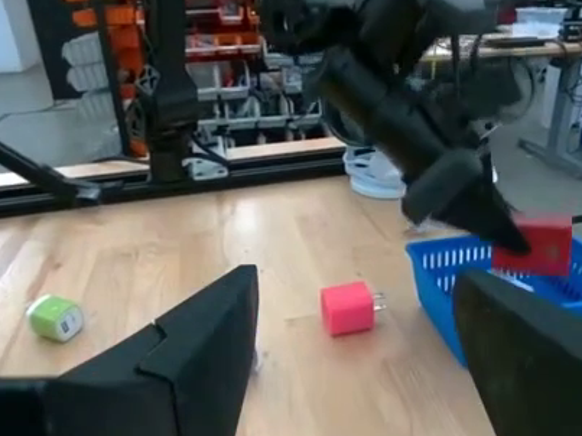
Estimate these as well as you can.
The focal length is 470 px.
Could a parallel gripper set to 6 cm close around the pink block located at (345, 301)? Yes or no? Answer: Yes.
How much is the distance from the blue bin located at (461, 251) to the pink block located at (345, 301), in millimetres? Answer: Close to 119 mm.
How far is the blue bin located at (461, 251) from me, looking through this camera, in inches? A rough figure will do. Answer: Somewhere near 17 in.
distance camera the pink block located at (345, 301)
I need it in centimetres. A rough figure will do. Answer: It's about 39 cm away.
